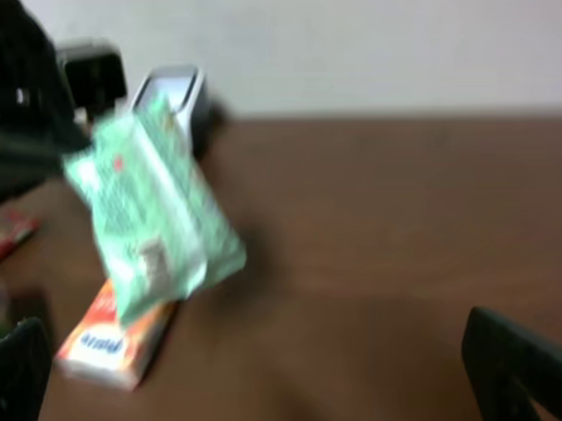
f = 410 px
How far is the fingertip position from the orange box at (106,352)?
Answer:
Approx. 19.4 cm.
